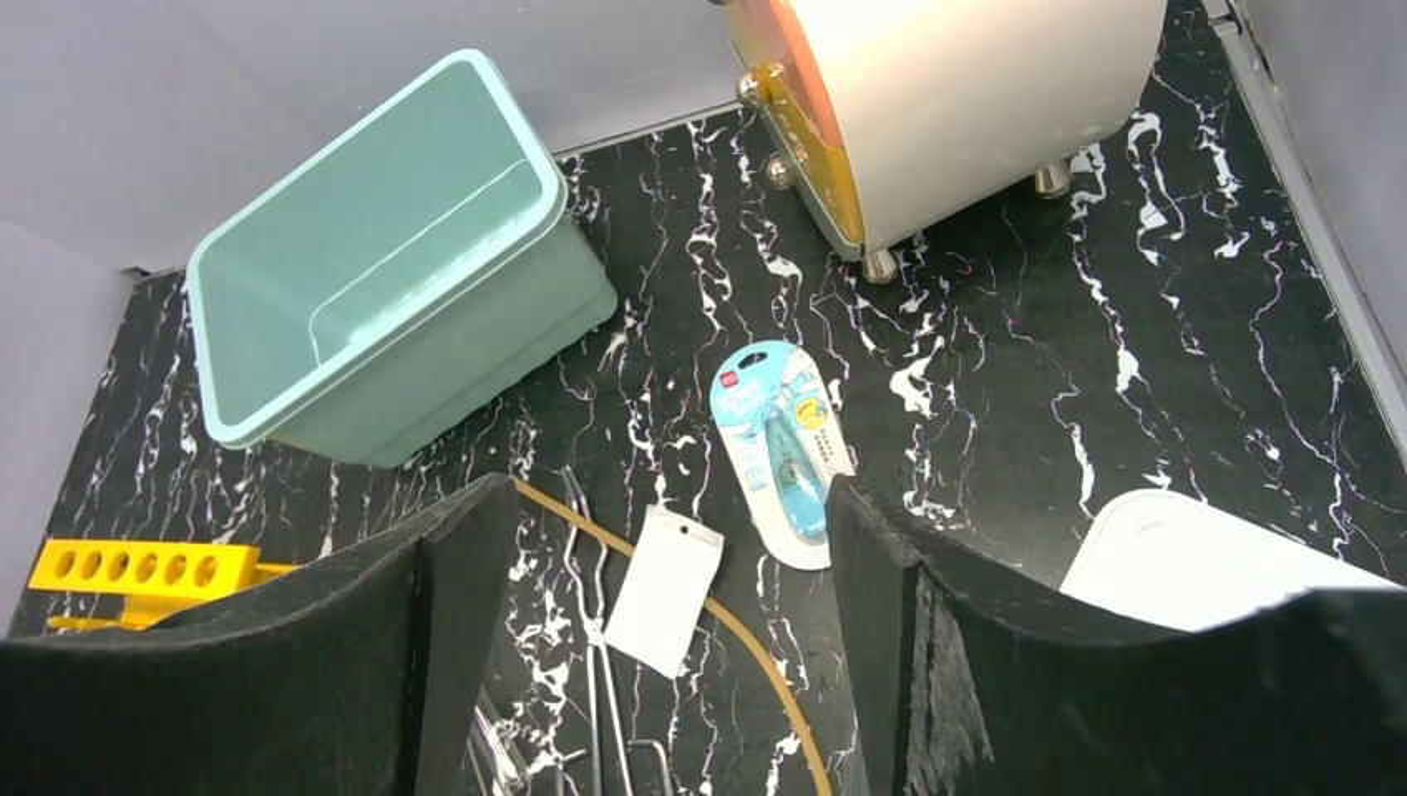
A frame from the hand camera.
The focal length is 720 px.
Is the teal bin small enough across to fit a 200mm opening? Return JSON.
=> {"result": false}
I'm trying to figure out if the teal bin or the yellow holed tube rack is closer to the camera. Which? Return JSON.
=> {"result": "yellow holed tube rack"}
